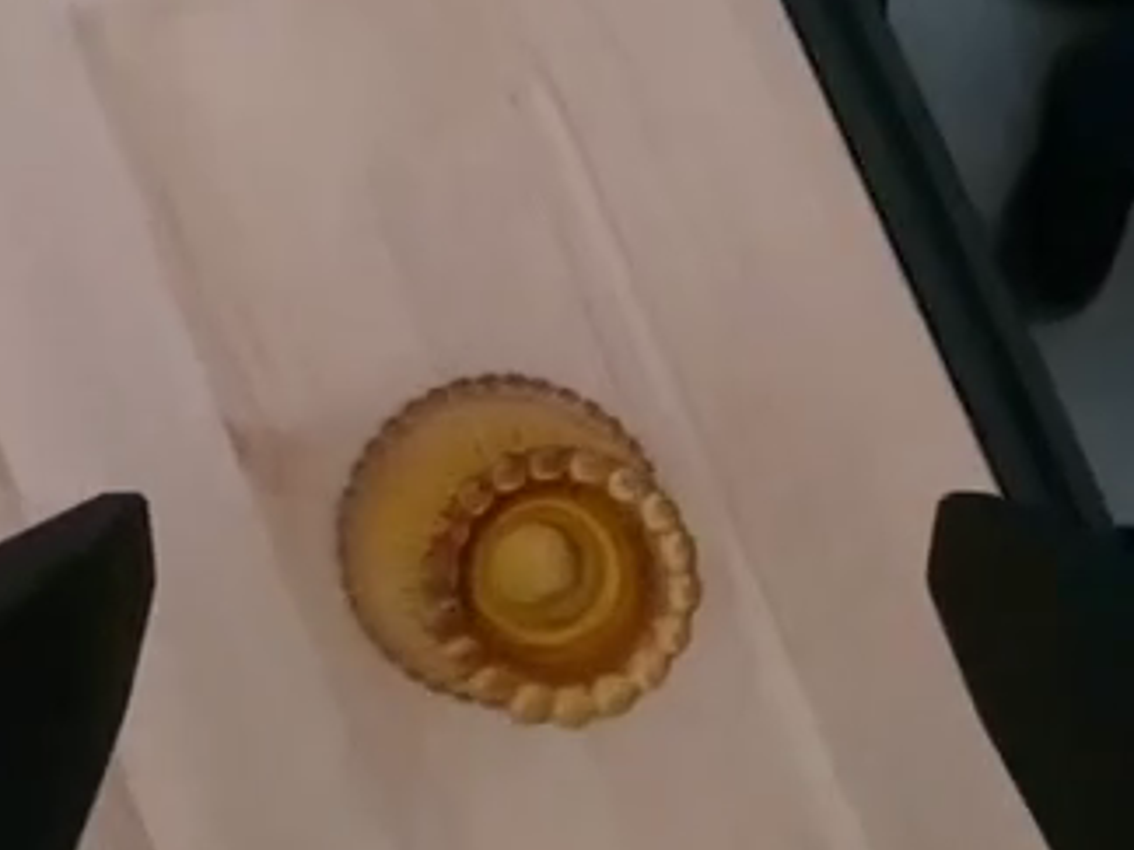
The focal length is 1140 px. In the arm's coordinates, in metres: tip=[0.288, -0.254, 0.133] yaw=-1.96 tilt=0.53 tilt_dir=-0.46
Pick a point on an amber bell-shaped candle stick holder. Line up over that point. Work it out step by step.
Amber bell-shaped candle stick holder: pixel (516, 550)
Spot straight below the gripper: (507, 559)
Offset right in the image ≈ 0.001 m
Offset up in the image ≈ 0.002 m
Image right, in the arm's axes = (cos(yaw), sin(yaw)) = (cos(-1.96), sin(-1.96)) = (-0.379, -0.925)
Image up, in the arm's axes = (-sin(yaw), cos(yaw)) = (0.925, -0.379)
Move = offset right × image right + offset up × image up = 0.001 × (-0.379, -0.925) + 0.002 × (0.925, -0.379) = (0.001, -0.002) m
Target = tip + move = (0.288, -0.254) + (0.001, -0.002) = (0.289, -0.256) m
Length of the move = √(0.001² + (-0.002)²) = 0.002 m
Already lined up (within 0.02 m)? 0.002 < 0.02, so yes
